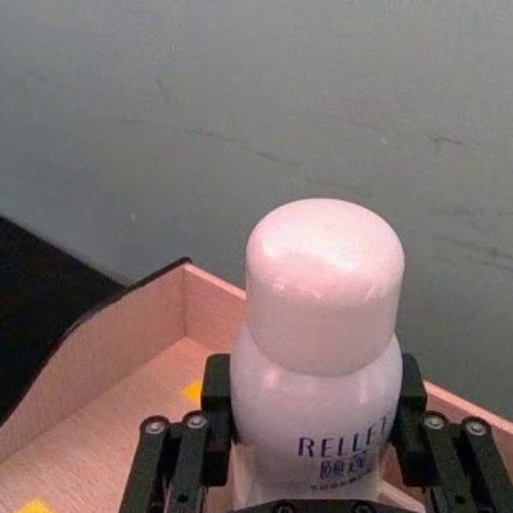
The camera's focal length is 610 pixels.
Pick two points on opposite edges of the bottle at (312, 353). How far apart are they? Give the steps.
Real size ≈ 3.8 cm
Edges: (233, 352), (400, 356)
Apparent size = √((400 - 233)² + (356 - 352)²) = 167 px
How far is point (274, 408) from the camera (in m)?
0.130
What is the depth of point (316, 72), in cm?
37.4
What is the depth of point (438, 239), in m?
0.362
